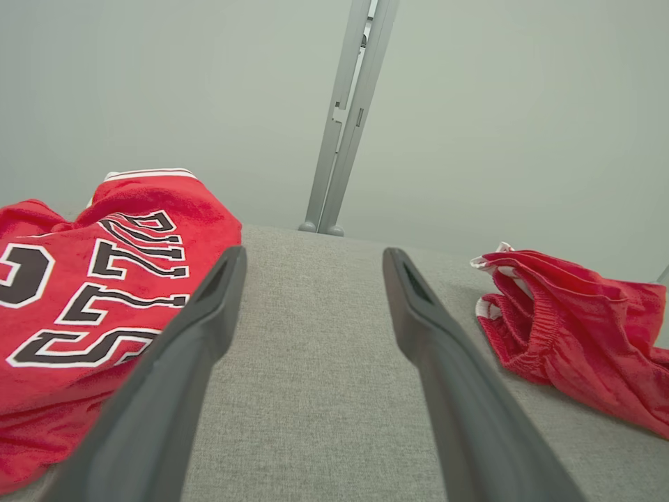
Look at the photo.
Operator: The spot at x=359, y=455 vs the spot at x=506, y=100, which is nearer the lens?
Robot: spot at x=359, y=455
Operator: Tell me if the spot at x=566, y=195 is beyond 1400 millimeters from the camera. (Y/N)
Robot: N
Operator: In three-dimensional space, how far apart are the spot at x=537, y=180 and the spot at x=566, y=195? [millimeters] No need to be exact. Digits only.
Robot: 94
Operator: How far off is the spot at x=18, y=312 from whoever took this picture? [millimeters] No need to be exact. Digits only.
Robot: 156
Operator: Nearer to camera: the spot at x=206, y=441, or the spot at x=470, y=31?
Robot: spot at x=206, y=441
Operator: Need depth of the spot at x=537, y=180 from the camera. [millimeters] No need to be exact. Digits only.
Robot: 792
